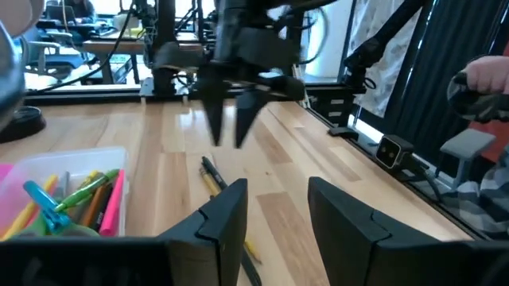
**For the green pen at pixel (83, 193) to end up horizontally centred in the image, which way sideways does it need to move?**
right

**In camera terms, the target is the green pen at pixel (83, 193): what left/right, up/down and forward/back move should the yellow pencil at pixel (18, 225) make to get there? (in inches) No need to be exact. Count right and down and forward as positive.**
(2, -1, 1)

